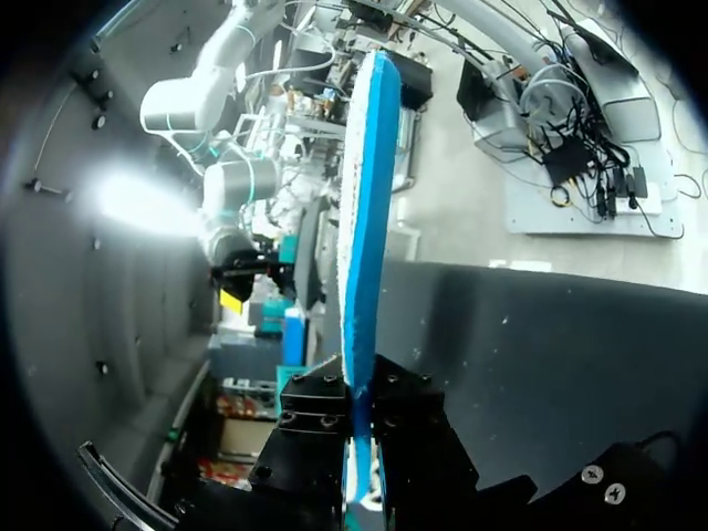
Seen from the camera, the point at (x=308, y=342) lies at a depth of 155 cm.
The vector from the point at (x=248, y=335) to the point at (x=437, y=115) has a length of 250 cm.
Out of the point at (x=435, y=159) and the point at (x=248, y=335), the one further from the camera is the point at (x=248, y=335).
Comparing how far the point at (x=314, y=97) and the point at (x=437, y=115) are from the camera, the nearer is the point at (x=437, y=115).
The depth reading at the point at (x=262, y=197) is 49 cm.
